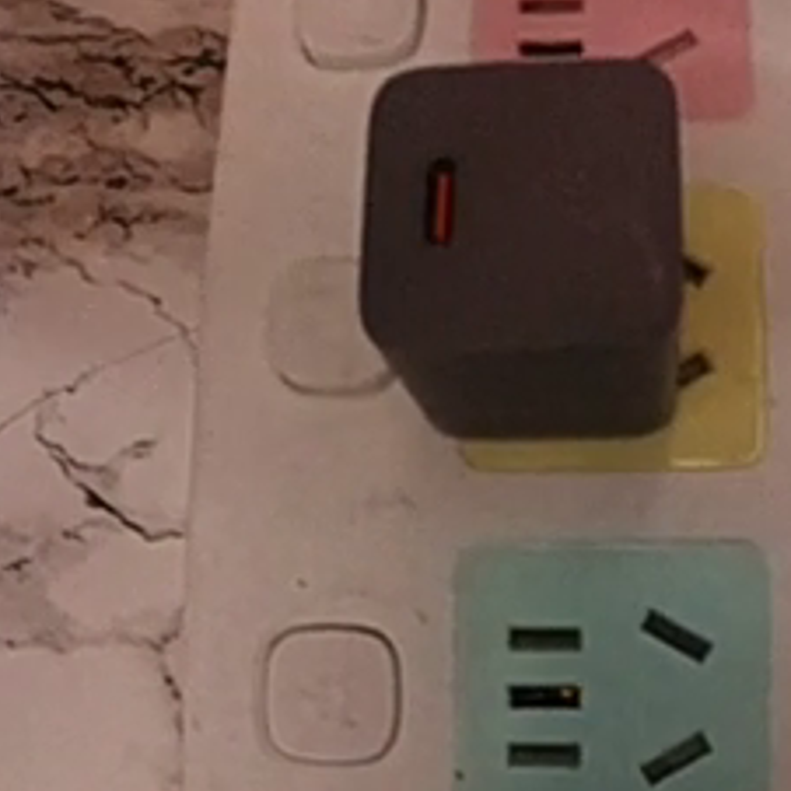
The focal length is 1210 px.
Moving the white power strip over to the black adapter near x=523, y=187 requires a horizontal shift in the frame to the right.
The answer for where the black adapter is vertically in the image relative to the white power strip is up.
